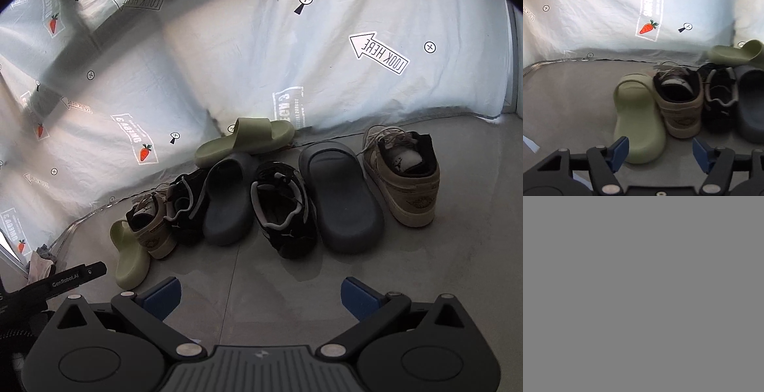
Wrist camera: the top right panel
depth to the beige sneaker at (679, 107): 27.3 cm
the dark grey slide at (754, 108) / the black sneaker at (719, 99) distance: 10.6 cm
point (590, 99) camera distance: 45.7 cm
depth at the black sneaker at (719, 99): 26.7 cm
